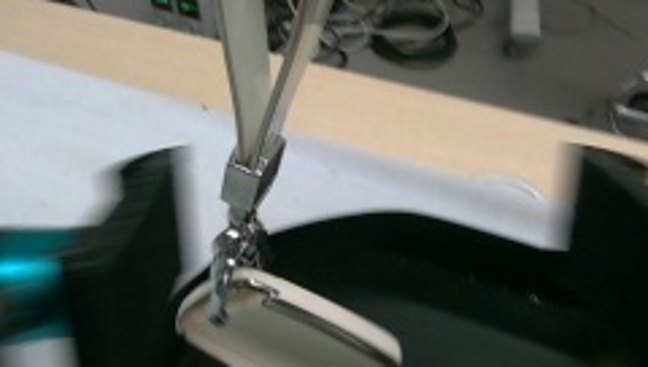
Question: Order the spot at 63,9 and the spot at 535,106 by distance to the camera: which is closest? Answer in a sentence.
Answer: In this photo, of the spot at 63,9 and the spot at 535,106, the one closer to the camera is the spot at 63,9.

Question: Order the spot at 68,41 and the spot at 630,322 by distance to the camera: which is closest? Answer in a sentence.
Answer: Between the spot at 68,41 and the spot at 630,322, the one more in the foreground is the spot at 630,322.

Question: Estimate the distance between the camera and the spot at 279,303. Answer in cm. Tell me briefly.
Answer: The spot at 279,303 sits 15.2cm from the camera.

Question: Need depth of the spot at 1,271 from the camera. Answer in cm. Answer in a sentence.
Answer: The spot at 1,271 has a depth from the camera of 6.8cm.

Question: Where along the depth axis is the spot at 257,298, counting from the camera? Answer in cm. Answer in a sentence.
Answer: The camera sees the spot at 257,298 at a depth of 15.2cm.

